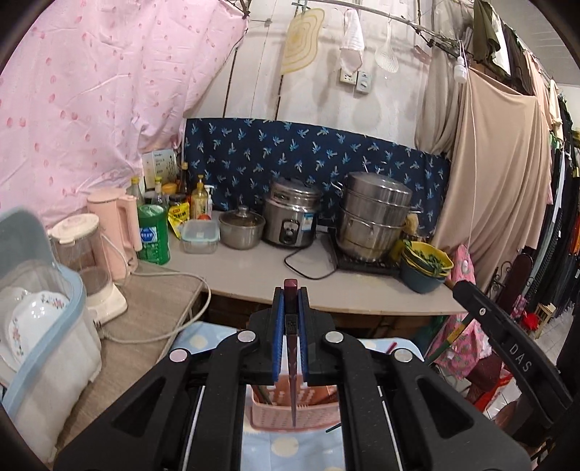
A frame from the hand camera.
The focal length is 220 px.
In terms of distance to the camera, which is greater: pixel (138,332) or pixel (125,278)?
Pixel (125,278).

Work out how far pixel (361,328) is from the camera's viewpoint. (Unit: mm) A rough figure will do. Don't use digits.
Eight hundred forty-seven millimetres.

Does pixel (142,99) appear deeper in the image than pixel (438,322)? (yes/no)
No.

Along the viewing direction, how far away is pixel (217,226) in mm? A rough figure will do. Don't use digits.
Eight hundred seventy-three millimetres.

